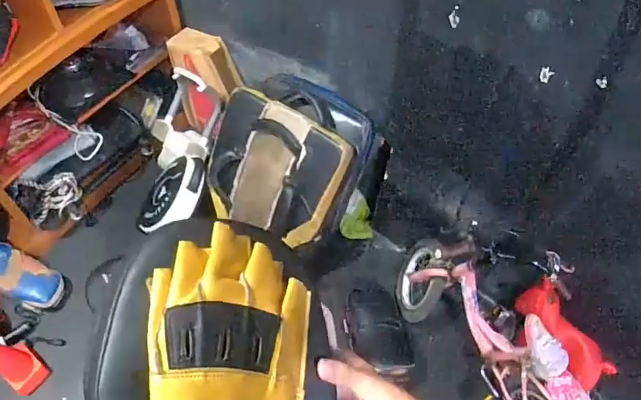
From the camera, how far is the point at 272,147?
150.4 cm

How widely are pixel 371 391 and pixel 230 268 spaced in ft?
0.607

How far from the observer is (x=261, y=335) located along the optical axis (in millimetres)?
385

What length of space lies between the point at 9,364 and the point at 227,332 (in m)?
1.507

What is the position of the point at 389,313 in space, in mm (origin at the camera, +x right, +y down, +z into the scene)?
(254, 378, 1649)

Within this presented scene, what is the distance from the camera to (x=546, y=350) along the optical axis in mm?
1274

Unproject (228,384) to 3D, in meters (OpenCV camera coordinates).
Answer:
(-0.069, 0.145, 0.352)

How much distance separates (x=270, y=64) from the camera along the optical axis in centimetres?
171.0

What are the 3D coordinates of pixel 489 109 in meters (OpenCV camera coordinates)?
(0.504, -0.274, 1.317)

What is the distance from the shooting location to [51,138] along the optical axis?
1.602 metres

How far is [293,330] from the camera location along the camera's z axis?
1.351 feet

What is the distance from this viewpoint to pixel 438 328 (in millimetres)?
1537

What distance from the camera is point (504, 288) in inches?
57.55

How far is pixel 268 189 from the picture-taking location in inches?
61.00
